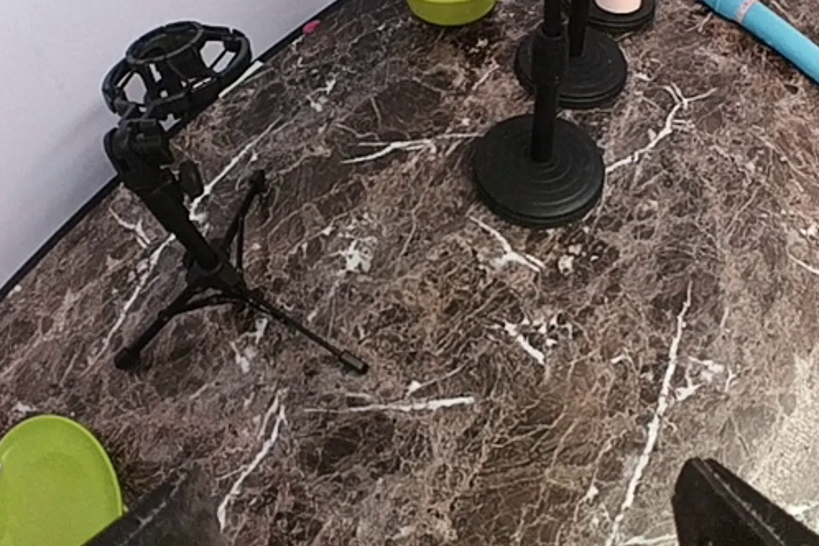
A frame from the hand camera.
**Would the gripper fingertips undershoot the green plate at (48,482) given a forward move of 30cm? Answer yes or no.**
no

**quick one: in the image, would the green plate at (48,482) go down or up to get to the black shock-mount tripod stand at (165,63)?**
up

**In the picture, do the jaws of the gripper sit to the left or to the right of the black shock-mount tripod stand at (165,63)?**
right

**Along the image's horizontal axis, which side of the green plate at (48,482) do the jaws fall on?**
right

